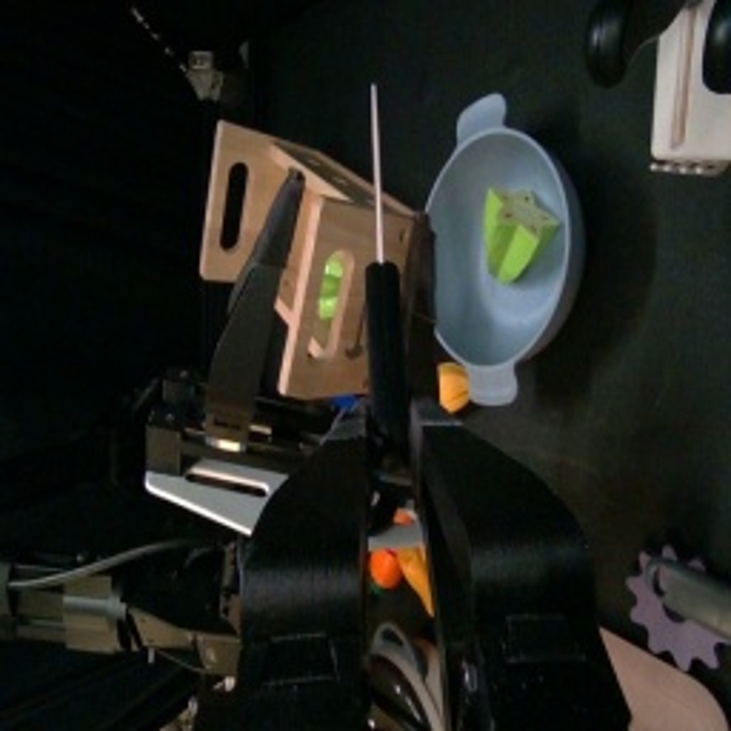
Point to a blue bowl.
column 518, row 215
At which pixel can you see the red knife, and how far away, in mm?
I don't see a red knife.
